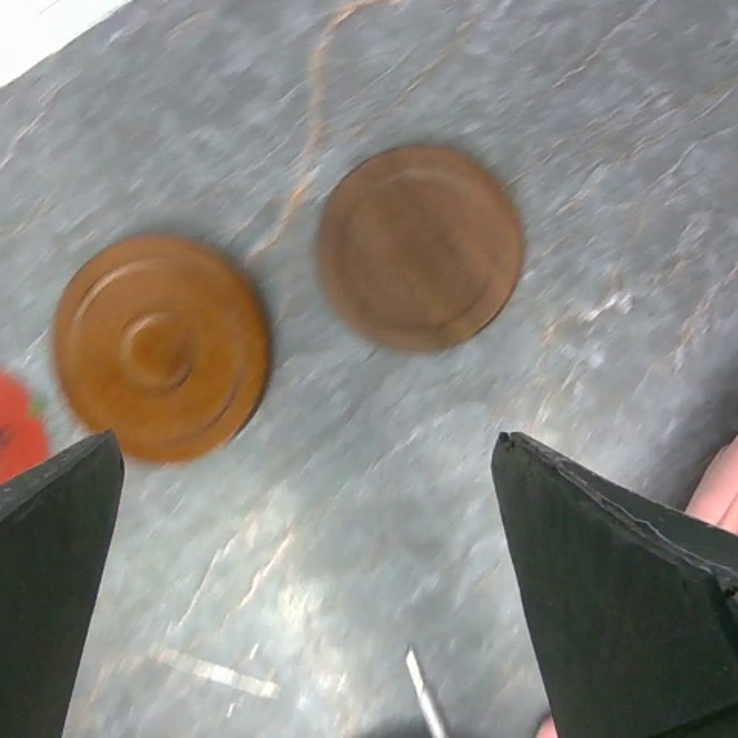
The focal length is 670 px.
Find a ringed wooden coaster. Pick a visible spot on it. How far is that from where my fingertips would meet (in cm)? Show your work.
Where the fingertips would meet: pixel (304, 446), depth ≈ 15.0 cm
Ringed wooden coaster: pixel (422, 229), depth ≈ 29.0 cm
Ahead = object depth − fingertip depth = 29.0 − 15.0 = 14.0 cm
Right of the fingertips ≈ 5.0 cm
Down from the fingertips ≈ -7.8 cm
Straight-line distance = √(ahead² + right² + down²) = √(14.0² + 5.0² + (-7.8)²) = 16.8 cm
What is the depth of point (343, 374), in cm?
30.8
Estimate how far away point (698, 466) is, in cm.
27.9
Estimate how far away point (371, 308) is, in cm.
29.7
